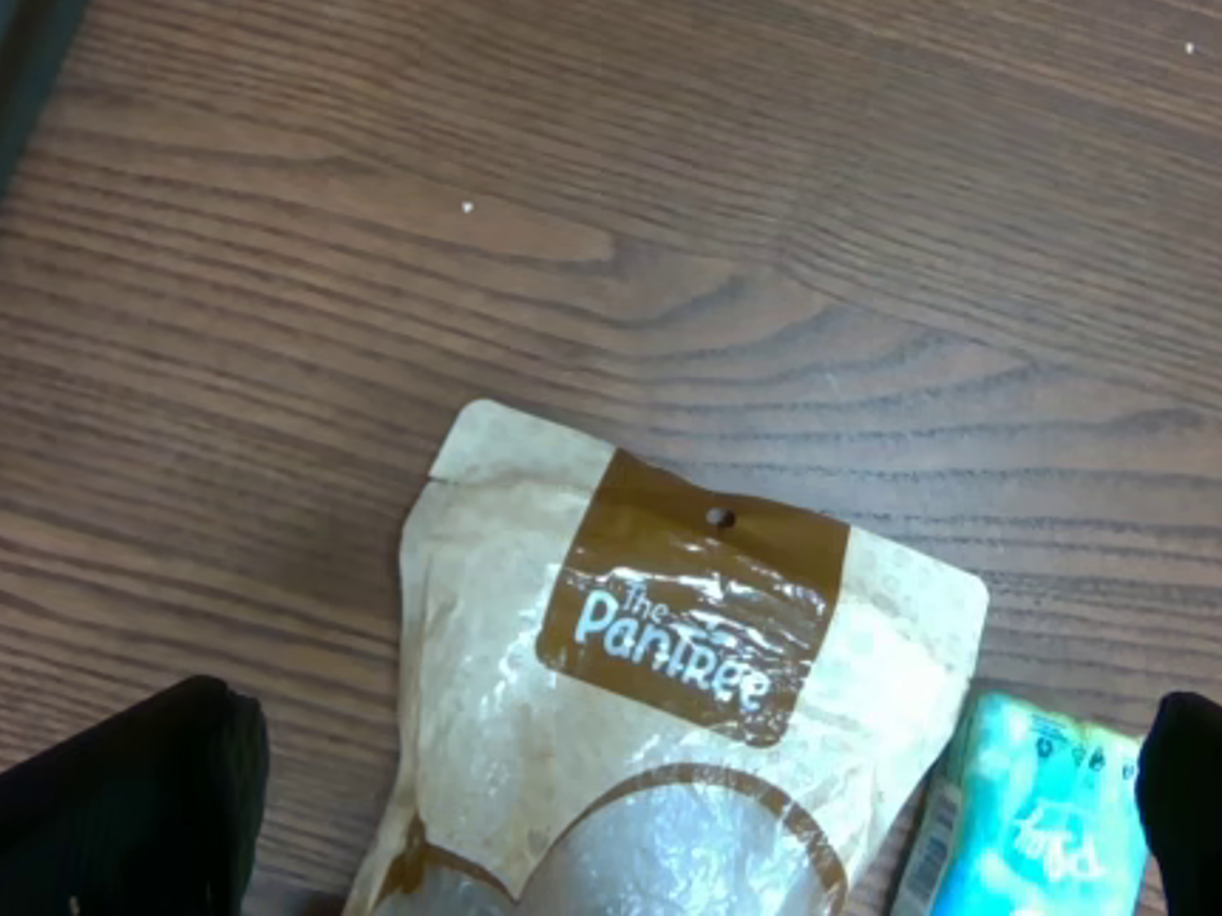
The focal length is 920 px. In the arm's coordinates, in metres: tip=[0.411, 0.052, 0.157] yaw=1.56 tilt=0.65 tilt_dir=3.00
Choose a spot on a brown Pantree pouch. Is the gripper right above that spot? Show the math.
Brown Pantree pouch: pixel (687, 656)
Spot straight below the gripper: (633, 643)
Gap right in the picture ≈ 0.013 m
Gap up in the picture ≈ -0.003 m
Picture right, in the arm's axes = (cos(yaw), sin(yaw)) = (cos(1.56), sin(1.56)) = (0.011, 1.000)
Picture up, in the arm's axes = (-sin(yaw), cos(yaw)) = (-1.000, 0.011)
Move = gap right × picture right + gap up × picture up = 0.013 × (0.011, 1.000) + (-0.003) × (-1.000, 0.011) = (0.003, 0.013) m
Goal = tip + move = (0.411, 0.052) + (0.003, 0.013) = (0.414, 0.065) m
Length of the move = √(0.003² + 0.013²) = 0.013 m
Lined up (within 0.02 m)? 0.013 < 0.02, so yes
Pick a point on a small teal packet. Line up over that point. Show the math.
Small teal packet: pixel (1027, 849)
Spot straight below the gripper: (633, 643)
Gap right in the picture ≈ 0.100 m
Gap up in the picture ≈ -0.050 m
Picture right, in the arm's axes = (cos(yaw), sin(yaw)) = (cos(1.56), sin(1.56)) = (0.011, 1.000)
Picture up, in the arm's axes = (-sin(yaw), cos(yaw)) = (-1.000, 0.011)
Move = gap right × picture right + gap up × picture up = 0.100 × (0.011, 1.000) + (-0.050) × (-1.000, 0.011) = (0.051, 0.099) m
Goal = tip + move = (0.411, 0.052) + (0.051, 0.099) = (0.462, 0.151) m
Length of the move = √(0.051² + 0.099²) = 0.111 m
Lined up before moving (within 0.02 m)? 0.111 ≥ 0.02, so no
